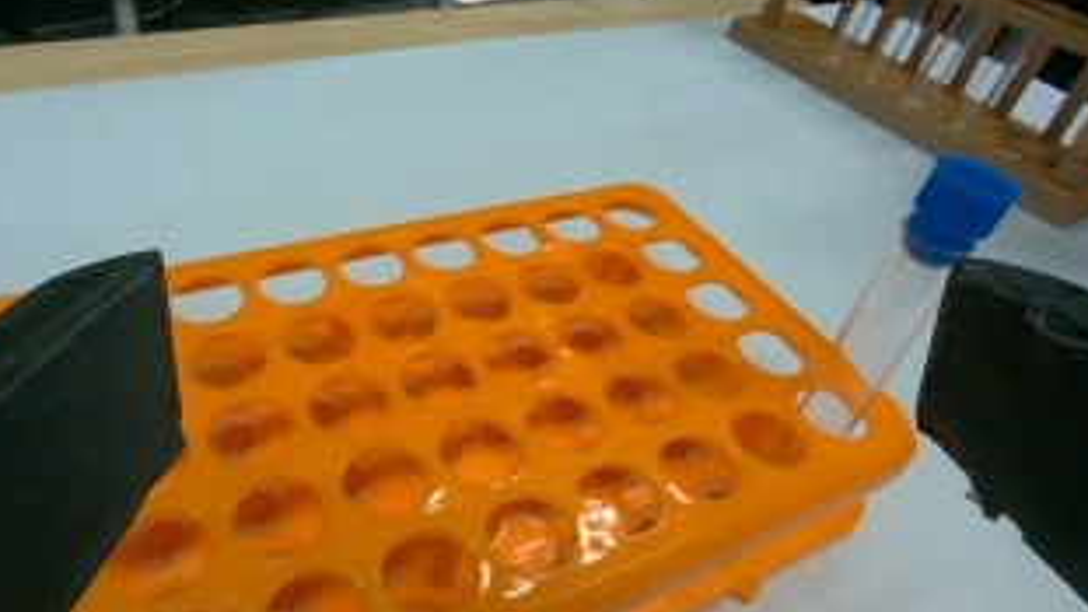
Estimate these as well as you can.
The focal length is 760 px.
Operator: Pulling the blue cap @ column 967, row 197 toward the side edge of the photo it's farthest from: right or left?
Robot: Left.
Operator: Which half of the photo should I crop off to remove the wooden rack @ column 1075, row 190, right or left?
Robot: Right.
